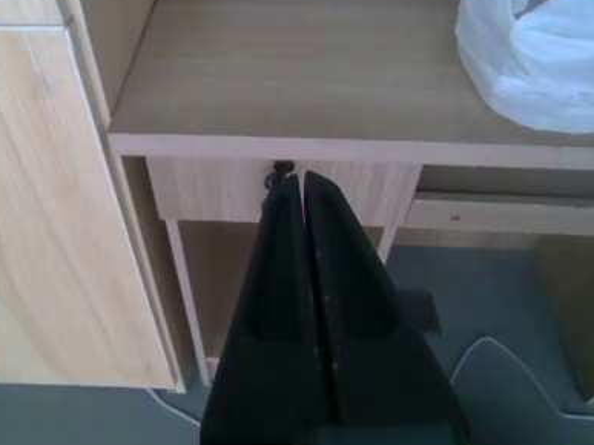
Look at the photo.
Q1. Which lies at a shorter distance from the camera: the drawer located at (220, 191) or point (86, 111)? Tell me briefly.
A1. Between the drawer located at (220, 191) and point (86, 111), the lens is nearest to point (86, 111).

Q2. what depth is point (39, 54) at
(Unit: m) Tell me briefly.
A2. The distance from the camera to point (39, 54) is 0.40 m.

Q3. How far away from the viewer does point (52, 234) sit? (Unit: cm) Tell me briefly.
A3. The range from the camera to point (52, 234) is 58 cm.

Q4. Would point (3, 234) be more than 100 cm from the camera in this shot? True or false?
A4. False.

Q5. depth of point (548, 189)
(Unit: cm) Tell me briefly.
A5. Looking through the camera, point (548, 189) is about 60 cm away.

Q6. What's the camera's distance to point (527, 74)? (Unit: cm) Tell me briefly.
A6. The distance between the lens and point (527, 74) is 47 cm.

